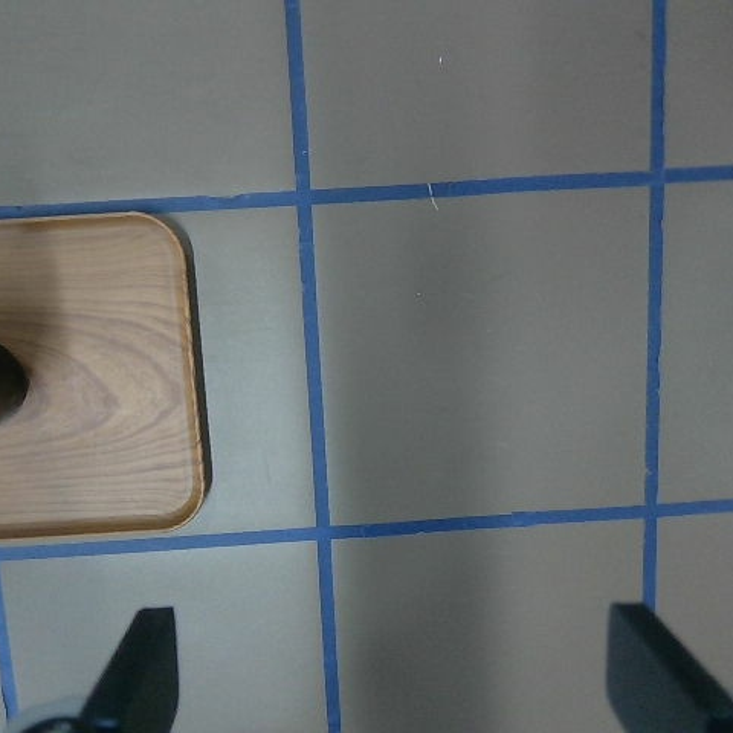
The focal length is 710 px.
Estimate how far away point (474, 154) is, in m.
0.477
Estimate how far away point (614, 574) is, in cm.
52.9
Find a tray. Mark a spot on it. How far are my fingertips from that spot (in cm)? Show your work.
Where the fingertips would meet: pixel (387, 622), depth ≈ 16.0 cm
Tray: pixel (81, 297), depth ≈ 48.4 cm
Forward = object depth - fingertip depth = 48.4 - 16.0 = 32.4 cm
Right of the fingertips ≈ -18.5 cm
Down from the fingertips ≈ -10.5 cm
Total distance = √(forward² + right² + down²) = √(32.4² + (-18.5)² + (-10.5)²) = 38.8 cm
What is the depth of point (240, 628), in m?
0.528
